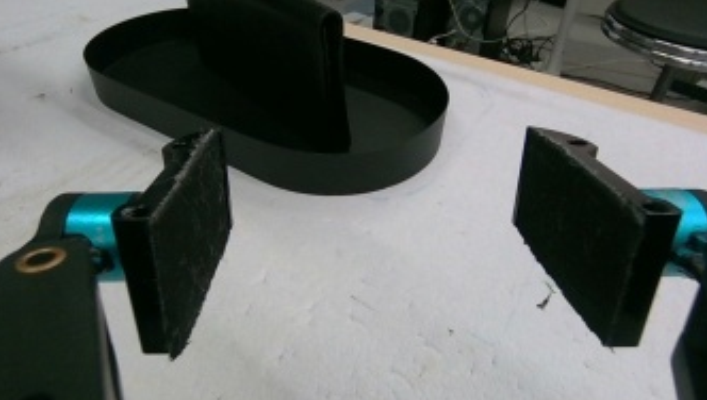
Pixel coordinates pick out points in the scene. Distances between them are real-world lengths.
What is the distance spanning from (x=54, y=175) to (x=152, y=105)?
0.073 meters

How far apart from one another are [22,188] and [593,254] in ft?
0.973

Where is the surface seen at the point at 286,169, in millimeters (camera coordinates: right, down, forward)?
(-38, -18, 260)

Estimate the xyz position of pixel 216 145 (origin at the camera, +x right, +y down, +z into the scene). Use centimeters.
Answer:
(-3.3, -1.3, 11.0)

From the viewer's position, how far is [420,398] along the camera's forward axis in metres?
0.178

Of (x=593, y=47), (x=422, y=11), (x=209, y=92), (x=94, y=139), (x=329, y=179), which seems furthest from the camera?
(x=593, y=47)

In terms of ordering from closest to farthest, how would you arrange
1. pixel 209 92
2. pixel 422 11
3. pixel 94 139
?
pixel 94 139 < pixel 209 92 < pixel 422 11

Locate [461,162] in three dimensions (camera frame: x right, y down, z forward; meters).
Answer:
(0.068, -0.024, 0.297)

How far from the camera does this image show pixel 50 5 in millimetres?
513

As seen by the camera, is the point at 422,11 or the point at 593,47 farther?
the point at 593,47

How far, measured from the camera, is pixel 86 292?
0.063 m

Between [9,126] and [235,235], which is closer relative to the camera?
[235,235]

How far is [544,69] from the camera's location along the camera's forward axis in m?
1.743

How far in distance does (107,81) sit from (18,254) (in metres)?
0.285

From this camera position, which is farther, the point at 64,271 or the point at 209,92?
the point at 209,92

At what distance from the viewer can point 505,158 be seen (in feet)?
0.995

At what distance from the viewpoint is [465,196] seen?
0.887ft

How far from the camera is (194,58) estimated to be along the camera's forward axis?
403 mm

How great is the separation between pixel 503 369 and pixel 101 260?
16.0cm

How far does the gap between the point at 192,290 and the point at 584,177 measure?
0.265ft

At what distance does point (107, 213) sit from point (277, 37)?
21.6 cm

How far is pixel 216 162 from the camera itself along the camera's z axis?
10.9 cm

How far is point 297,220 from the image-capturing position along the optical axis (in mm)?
250
